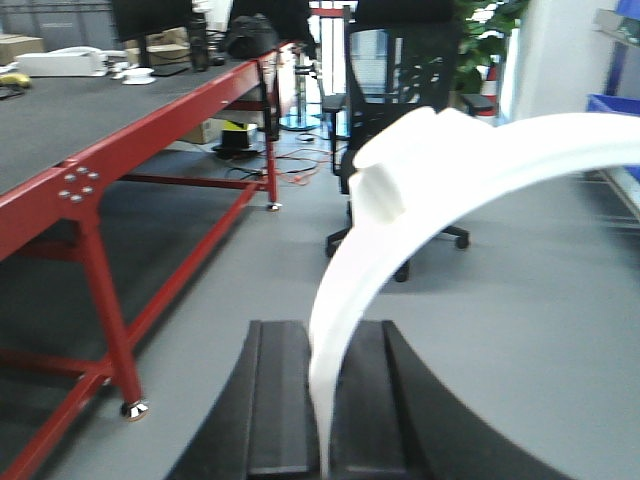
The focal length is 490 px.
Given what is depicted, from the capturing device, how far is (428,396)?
8.1 cm

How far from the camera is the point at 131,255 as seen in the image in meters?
2.194

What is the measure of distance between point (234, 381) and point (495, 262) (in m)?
2.088

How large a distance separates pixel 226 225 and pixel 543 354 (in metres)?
1.316

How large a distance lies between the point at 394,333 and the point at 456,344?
5.384 ft

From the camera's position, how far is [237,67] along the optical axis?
78.64 inches

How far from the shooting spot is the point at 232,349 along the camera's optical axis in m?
1.663

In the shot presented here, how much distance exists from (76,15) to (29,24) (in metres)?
0.342

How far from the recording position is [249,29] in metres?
2.084

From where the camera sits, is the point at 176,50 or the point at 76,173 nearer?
the point at 76,173

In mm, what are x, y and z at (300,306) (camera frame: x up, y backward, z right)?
(-308, -1841, -67)

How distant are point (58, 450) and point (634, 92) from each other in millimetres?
2855

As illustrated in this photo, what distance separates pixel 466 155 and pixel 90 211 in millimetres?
1198

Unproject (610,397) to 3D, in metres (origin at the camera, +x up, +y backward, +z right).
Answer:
(-0.500, -1.437, 0.839)

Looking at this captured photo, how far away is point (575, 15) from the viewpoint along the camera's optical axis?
238.4 cm

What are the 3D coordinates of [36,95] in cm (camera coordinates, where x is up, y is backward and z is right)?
(43.1, -168.0, -94.6)

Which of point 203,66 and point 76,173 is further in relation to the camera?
point 203,66

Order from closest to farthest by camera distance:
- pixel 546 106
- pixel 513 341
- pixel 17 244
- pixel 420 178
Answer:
1. pixel 420 178
2. pixel 17 244
3. pixel 513 341
4. pixel 546 106

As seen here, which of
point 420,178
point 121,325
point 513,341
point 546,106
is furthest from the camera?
point 546,106

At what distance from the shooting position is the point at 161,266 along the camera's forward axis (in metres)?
2.107

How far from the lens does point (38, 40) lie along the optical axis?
7.517 ft

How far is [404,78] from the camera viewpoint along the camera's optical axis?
82.66 inches

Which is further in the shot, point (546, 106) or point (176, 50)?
point (546, 106)
